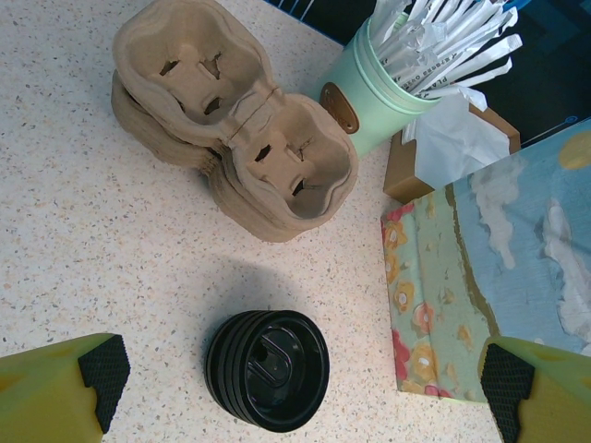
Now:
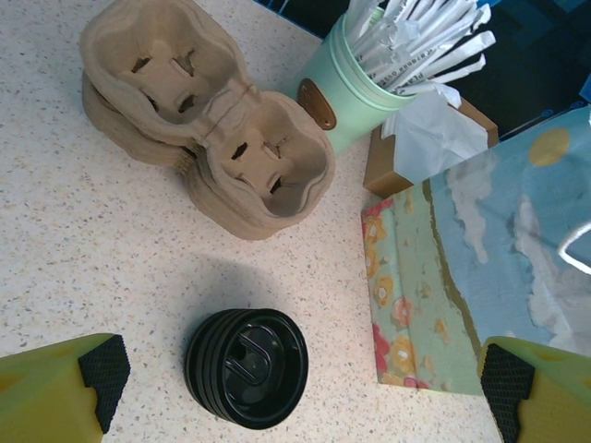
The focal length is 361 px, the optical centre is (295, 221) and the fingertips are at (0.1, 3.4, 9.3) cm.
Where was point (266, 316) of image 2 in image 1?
[287, 317]
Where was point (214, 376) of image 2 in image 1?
[236, 376]
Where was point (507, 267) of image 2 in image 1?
[536, 272]
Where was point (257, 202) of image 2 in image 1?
[281, 203]
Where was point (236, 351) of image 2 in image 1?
[257, 352]
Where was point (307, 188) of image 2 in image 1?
[330, 191]
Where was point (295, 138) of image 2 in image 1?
[319, 141]
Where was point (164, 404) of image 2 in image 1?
[184, 404]
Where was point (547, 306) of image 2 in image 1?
[579, 313]
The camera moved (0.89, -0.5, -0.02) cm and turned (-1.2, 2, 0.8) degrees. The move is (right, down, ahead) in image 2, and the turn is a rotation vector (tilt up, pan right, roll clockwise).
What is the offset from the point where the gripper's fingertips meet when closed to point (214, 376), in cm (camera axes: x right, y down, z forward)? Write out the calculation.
Match in image 1: (236, 376)
Lens distortion: small
With the camera's turn undone = (236, 376) rotated by (1.2, -2, -0.8) degrees = (226, 369)
Disparity in x = 226 - 214 = 12 px
Pixels from centre = 226 - 295 = -69 px
Depth = (focal length * move right - pixels from centre * move ahead) / disparity = (361 * 0.89 - (-69) * (-0.02)) / 12 = (321.29 - 1.38) / 12 = 319.91 / 12 = 26.7 cm
Right of the camera = (x - centre x) * depth / focal length = (214 - 295) * 26.7 / 361 = -6.0 cm
Down from the camera = (y - centre y) * depth / focal length = (376 - 221) * 26.7 / 361 = 11.5 cm
From the fingertips = (right, down, depth) - fingertips = (-6.0, 11.5, 26.7) - (0.1, 3.4, 9.3) = (-6.1, 8.1, 17.4) cm
Between the fingers? no
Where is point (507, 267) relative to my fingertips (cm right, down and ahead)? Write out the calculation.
Match in image 1: (536, 272)
Lens distortion: small, but the point shifts too little to triangulate reliably
Depth by eye ~ 28.2 cm
Right of the camera ~ 16.8 cm
Down from the camera ~ 3.7 cm
From the fingertips = (right, down, depth) - fingertips = (16.8, 3.7, 28.2) - (0.1, 3.4, 9.3) = (16.7, 0.3, 18.9) cm
Between the fingers? no
